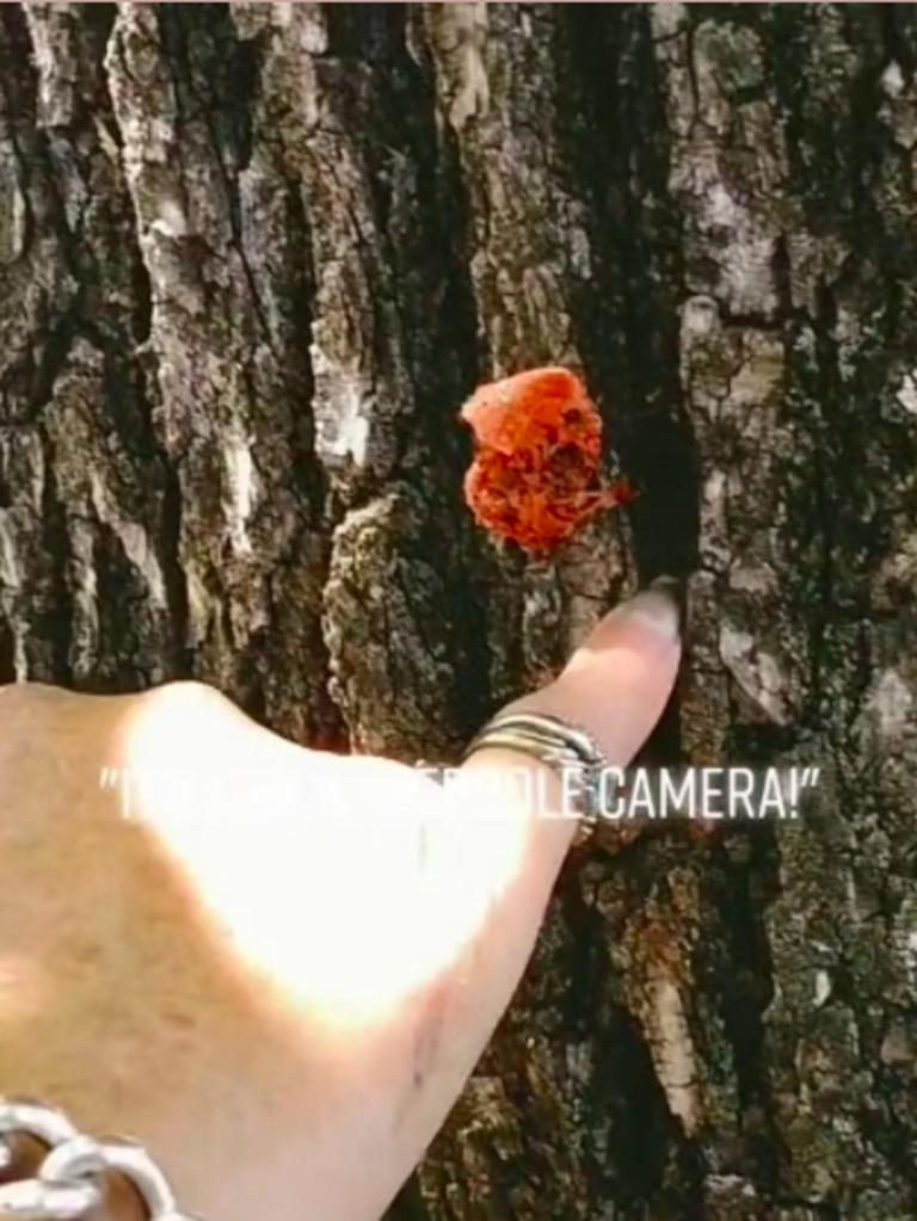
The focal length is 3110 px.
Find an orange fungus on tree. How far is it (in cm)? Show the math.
Location: (537, 460)
Edge pixels: (525, 374), (549, 549)
Size in pixels = sqrt((549 - 525)^2 + (549 - 374)^2) = 177 px
True size ≈ 2.9 cm
Distance from the camera = focal length * true size / size in pixels = 3110 * 2.9 / 177 = 51.0 cm
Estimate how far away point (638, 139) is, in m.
0.496
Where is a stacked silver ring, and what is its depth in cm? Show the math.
Location: (552, 752)
Edge pixels: (493, 717), (601, 784)
Size in pixels = sqrt((601 - 493)^2 + (784 - 717)^2) = 127 px
True size ≈ 1.9 cm
Distance from the camera = focal length * true size / size in pixels = 3110 * 1.9 / 127 = 46.5 cm
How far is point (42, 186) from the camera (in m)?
0.525
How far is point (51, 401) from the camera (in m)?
0.533
